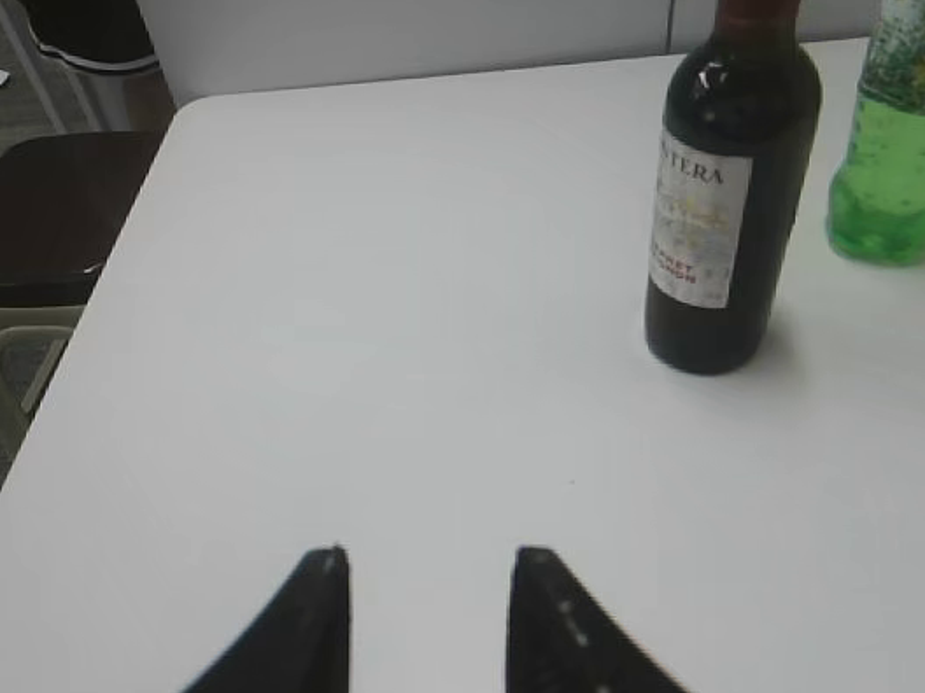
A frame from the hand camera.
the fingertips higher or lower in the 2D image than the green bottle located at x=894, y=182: Lower.
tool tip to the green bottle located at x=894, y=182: 0.447 metres.
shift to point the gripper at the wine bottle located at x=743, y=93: Right 0.130 metres and up 0.059 metres.
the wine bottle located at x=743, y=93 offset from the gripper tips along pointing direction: 0.268 metres.
